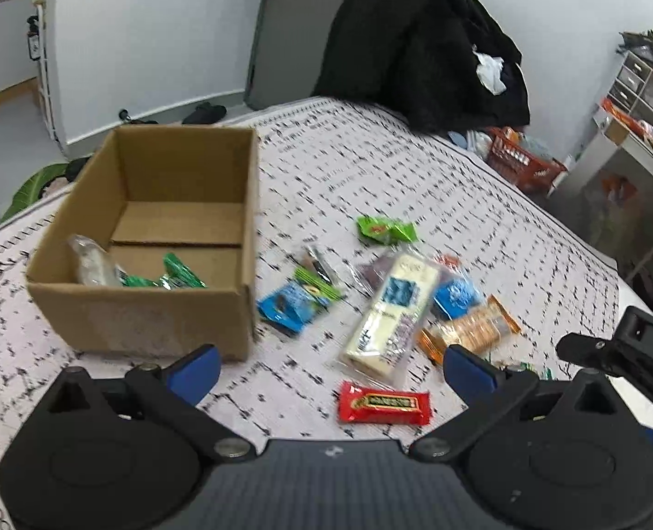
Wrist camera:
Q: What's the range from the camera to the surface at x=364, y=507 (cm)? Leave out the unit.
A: 4.4
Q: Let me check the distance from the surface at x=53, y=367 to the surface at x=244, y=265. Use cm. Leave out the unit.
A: 19.6
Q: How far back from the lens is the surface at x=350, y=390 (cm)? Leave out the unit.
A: 23.6
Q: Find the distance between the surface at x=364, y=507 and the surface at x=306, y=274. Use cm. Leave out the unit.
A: 26.1
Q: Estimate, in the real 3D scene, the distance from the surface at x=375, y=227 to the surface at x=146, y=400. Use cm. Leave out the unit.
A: 31.6
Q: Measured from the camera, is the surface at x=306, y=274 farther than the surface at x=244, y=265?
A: Yep.
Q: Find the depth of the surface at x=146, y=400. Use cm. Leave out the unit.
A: 7.4
